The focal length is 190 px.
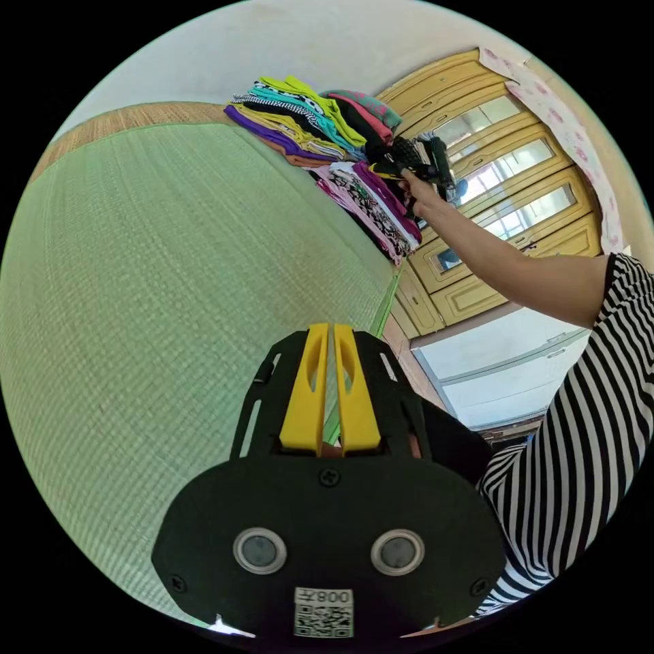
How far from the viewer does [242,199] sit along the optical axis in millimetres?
275

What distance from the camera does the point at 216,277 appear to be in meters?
0.208

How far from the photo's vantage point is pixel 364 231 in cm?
57.4

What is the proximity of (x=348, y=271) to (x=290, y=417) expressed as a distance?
15.27 inches

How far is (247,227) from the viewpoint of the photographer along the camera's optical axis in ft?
0.871

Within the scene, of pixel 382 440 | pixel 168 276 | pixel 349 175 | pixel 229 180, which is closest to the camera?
pixel 382 440

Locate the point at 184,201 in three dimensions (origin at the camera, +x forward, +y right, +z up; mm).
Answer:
(197, -217, 199)

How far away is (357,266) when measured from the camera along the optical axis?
452mm

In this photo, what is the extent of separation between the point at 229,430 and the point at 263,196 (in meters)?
0.406

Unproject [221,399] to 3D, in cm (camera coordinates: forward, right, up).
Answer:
(17.1, -11.0, -6.7)

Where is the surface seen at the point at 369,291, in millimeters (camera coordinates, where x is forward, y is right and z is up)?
(445, 97, 101)

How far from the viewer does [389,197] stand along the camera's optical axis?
538 mm

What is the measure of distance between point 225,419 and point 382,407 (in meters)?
0.168

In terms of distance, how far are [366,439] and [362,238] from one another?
0.591 m

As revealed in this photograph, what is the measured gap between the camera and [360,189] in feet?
1.612

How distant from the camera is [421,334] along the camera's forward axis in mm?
1678

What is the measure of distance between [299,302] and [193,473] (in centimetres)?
25.5

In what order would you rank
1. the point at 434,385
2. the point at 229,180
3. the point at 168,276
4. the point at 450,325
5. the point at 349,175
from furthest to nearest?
the point at 434,385
the point at 450,325
the point at 349,175
the point at 229,180
the point at 168,276

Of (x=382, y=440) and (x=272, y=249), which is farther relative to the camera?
(x=272, y=249)

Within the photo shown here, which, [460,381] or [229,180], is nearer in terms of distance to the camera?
[229,180]

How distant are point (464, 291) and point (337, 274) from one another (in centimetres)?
137.3

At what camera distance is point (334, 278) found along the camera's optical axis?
37.0cm

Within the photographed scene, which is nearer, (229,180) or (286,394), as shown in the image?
(286,394)
